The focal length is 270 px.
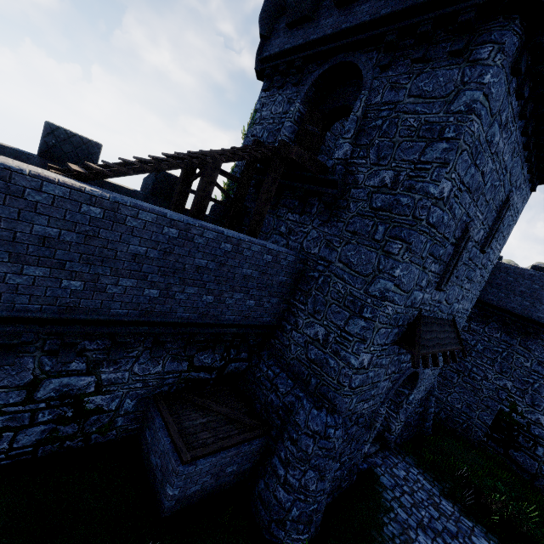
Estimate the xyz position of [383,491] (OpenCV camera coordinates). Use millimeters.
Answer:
(3981, 7826, 9688)

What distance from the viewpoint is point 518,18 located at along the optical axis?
20.3 feet

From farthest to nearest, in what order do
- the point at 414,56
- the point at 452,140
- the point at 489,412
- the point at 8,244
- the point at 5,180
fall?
the point at 489,412, the point at 414,56, the point at 452,140, the point at 8,244, the point at 5,180

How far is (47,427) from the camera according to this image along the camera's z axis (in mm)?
6445

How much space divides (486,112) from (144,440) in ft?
40.9

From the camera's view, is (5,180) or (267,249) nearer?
(5,180)

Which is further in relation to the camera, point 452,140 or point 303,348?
point 303,348

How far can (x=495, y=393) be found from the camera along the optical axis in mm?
15883

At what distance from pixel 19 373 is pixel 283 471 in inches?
263

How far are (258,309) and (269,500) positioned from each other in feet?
16.8

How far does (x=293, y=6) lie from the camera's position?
418 inches

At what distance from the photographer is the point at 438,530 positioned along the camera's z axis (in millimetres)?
8922

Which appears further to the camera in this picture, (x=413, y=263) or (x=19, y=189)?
(x=413, y=263)

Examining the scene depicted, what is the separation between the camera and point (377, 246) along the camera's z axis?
7.57m

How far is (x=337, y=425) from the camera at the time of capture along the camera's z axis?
762 cm

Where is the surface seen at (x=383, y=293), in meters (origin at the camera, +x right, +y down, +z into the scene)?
(3.01, 0.58, 7.32)

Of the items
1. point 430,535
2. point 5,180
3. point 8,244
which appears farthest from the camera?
point 430,535

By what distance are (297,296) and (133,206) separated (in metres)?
5.75

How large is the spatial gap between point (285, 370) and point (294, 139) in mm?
8990

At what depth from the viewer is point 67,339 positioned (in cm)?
570

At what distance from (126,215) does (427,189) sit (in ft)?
23.2

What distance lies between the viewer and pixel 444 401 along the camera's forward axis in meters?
17.6

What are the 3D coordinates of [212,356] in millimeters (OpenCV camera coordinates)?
(-1934, 2769, 8906)
